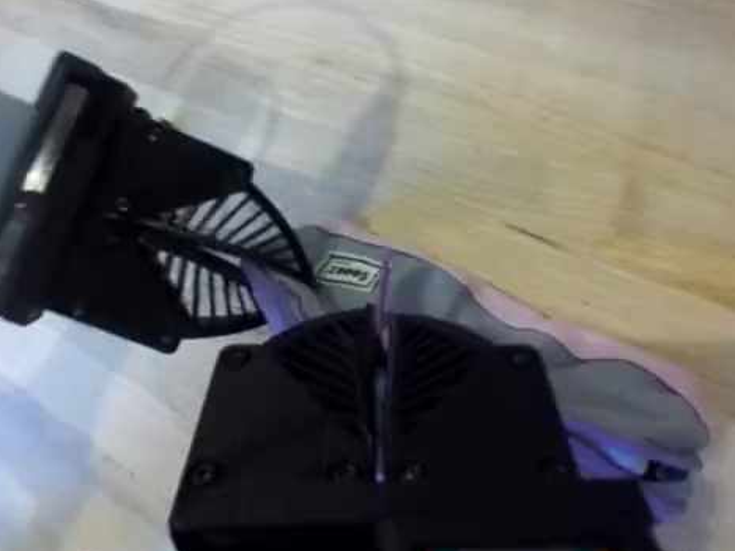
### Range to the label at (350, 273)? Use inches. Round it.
11 inches

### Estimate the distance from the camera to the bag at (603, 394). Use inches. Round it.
10 inches

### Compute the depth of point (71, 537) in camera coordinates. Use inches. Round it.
14 inches

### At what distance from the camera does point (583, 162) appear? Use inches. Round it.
12 inches

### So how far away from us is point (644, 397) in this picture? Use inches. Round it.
10 inches

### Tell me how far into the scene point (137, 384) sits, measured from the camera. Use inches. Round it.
15 inches

